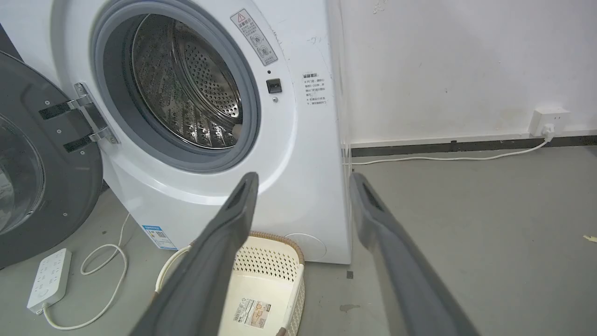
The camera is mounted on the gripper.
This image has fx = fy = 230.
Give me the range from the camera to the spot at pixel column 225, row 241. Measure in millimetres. Roughly 73 mm.
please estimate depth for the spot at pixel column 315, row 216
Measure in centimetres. It's 49.2 cm away.
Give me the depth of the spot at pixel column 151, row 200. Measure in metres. Around 0.588 m.
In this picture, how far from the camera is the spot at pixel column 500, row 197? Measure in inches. 26.8 in.
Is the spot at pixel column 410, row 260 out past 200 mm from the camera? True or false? false
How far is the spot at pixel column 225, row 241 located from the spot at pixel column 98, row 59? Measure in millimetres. The distance is about 527 mm.
